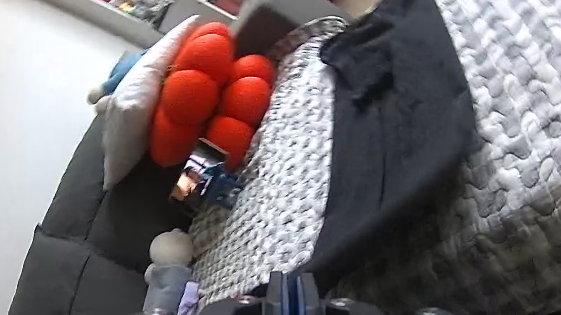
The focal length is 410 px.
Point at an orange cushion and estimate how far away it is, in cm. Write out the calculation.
Position in the image: (244, 98)
Edge pixels: (238, 119), (253, 76)
Span in pixels = √((253 − 238)² + (119 − 76)²) = 46 px
Actual span ≈ 10.6 cm
Depth = focal length × actual span / span in pixels = 410 × 10.6 / 46 = 94.5 cm
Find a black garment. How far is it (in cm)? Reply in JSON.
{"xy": [405, 115], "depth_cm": 45.1}
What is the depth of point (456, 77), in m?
0.392
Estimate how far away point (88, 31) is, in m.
1.548
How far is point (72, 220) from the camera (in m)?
1.094
